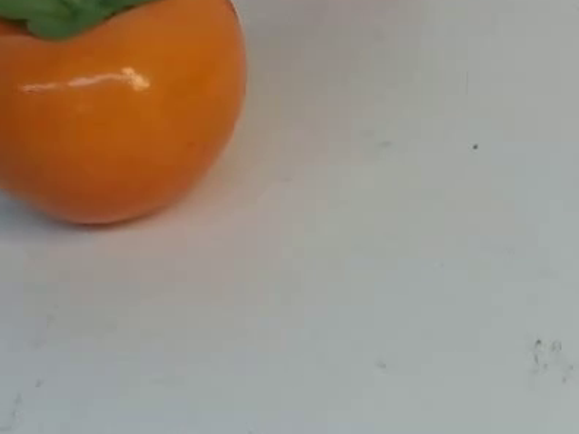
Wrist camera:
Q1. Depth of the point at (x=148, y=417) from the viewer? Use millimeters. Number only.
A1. 316

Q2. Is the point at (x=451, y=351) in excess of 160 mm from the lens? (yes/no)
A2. yes

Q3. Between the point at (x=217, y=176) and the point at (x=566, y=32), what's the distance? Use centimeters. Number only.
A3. 12.9

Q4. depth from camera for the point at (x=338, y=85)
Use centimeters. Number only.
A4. 42.5

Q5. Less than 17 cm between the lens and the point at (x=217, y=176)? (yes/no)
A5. no

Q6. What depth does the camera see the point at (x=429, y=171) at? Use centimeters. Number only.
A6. 38.3

